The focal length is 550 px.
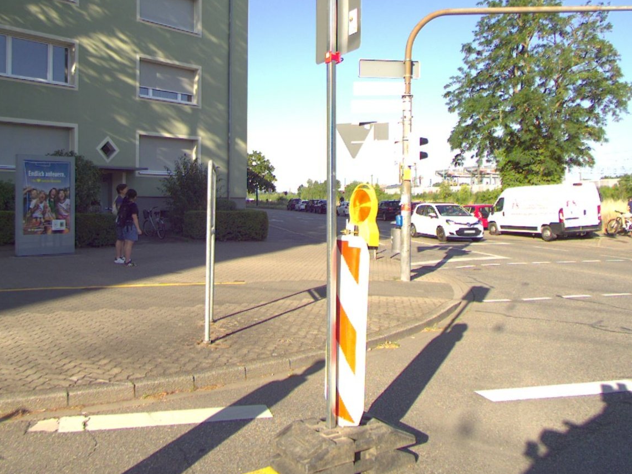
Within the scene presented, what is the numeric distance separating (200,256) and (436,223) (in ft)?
38.9

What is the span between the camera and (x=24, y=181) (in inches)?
474

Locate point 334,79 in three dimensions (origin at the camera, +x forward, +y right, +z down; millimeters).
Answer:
(3164, 99, -876)

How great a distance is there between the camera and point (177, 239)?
727 inches

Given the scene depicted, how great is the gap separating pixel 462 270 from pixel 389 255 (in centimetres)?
309

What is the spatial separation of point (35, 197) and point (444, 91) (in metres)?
35.2

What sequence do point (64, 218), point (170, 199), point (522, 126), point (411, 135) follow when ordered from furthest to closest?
point (522, 126)
point (170, 199)
point (64, 218)
point (411, 135)

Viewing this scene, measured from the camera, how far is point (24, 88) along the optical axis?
665 inches

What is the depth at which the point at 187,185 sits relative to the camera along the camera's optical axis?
63.2ft

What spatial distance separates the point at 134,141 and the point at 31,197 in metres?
8.44

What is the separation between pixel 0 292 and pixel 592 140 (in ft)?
121

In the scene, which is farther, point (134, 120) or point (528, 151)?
point (528, 151)

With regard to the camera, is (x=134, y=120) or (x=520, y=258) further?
(x=134, y=120)

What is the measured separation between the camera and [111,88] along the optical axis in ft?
63.3

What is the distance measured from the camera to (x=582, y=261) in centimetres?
1469

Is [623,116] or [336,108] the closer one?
[336,108]

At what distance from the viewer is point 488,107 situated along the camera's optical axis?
3595 cm

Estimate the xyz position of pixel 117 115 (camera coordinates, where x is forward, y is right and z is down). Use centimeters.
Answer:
(1956, -740, -434)

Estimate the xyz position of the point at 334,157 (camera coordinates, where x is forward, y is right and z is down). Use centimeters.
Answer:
(336, 10, -46)

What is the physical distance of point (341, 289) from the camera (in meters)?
9.19

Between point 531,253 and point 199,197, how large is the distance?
10.8 m

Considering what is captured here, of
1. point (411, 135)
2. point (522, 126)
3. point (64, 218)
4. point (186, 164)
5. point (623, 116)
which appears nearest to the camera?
point (411, 135)

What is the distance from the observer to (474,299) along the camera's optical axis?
9398 millimetres
